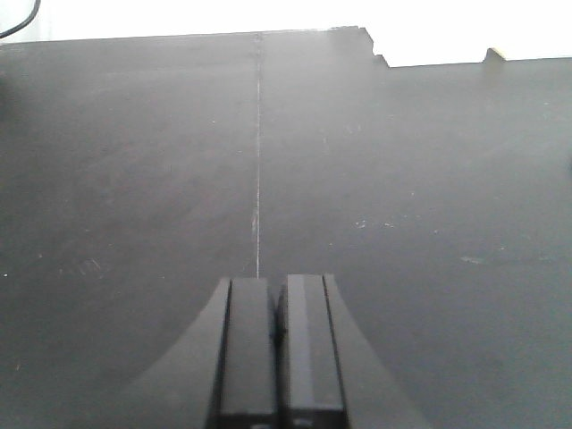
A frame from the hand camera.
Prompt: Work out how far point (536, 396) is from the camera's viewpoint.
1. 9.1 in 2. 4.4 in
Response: 1

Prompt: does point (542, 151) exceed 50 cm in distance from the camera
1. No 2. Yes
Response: 1

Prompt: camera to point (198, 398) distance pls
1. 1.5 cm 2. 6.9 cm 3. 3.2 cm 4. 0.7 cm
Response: 2

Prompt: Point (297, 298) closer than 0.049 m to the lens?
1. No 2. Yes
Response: 1

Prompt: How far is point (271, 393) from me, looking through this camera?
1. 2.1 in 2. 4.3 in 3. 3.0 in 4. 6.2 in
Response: 3

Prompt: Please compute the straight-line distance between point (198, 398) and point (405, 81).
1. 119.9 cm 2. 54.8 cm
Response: 2

